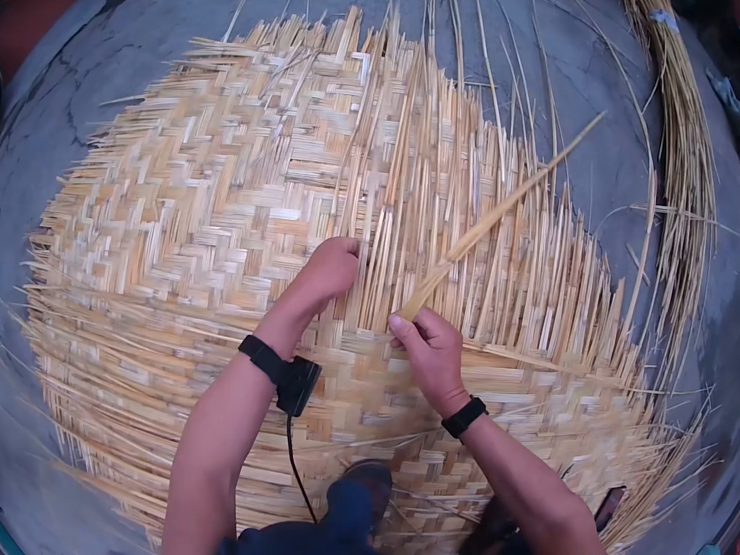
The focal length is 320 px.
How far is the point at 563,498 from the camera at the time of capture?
0.234 meters

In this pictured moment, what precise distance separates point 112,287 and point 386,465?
0.582 metres

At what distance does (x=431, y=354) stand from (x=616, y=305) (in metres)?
0.434

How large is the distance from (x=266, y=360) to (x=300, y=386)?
0.060m

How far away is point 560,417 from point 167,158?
0.876 meters

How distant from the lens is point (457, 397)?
343mm

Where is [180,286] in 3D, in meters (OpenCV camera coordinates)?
(-0.310, 0.011, 0.450)

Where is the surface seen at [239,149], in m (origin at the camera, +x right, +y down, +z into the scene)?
(-0.218, -0.216, 0.465)

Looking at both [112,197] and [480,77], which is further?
[480,77]

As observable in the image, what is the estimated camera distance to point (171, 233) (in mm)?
452

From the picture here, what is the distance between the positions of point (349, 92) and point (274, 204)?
0.775 ft

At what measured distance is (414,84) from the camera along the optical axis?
1.547ft

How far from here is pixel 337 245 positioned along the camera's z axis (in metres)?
0.382

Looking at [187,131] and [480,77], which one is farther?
[480,77]

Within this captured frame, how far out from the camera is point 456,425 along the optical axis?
0.329 m

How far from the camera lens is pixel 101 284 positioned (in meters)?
0.438

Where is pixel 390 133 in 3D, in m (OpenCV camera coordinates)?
(0.033, -0.241, 0.485)

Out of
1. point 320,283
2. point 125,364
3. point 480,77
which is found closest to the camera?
point 320,283

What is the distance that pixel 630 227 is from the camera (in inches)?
20.85

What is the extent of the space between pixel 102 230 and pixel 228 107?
1.108 feet

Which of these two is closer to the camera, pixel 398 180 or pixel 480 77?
pixel 398 180

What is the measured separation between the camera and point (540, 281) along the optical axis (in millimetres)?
481

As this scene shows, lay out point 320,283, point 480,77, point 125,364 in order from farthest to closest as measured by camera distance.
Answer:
point 480,77, point 125,364, point 320,283
